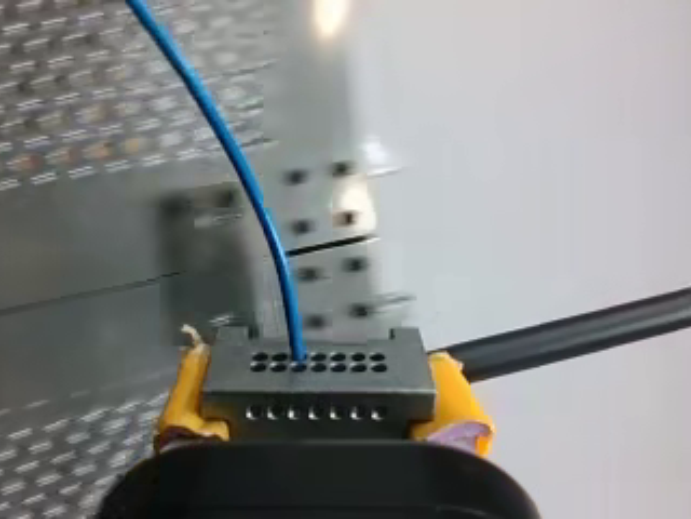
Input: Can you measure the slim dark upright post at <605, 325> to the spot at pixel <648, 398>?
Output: approximately 70 mm
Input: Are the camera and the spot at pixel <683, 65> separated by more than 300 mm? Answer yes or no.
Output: yes
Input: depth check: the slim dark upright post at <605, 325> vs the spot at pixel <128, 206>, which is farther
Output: the slim dark upright post at <605, 325>
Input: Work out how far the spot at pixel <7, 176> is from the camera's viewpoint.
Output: approximately 355 mm
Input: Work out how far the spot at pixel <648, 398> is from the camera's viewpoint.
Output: approximately 507 mm
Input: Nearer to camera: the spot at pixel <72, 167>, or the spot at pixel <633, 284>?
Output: the spot at pixel <72, 167>
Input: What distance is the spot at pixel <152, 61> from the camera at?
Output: approximately 369 mm
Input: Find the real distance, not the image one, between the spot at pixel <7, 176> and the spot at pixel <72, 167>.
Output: approximately 35 mm
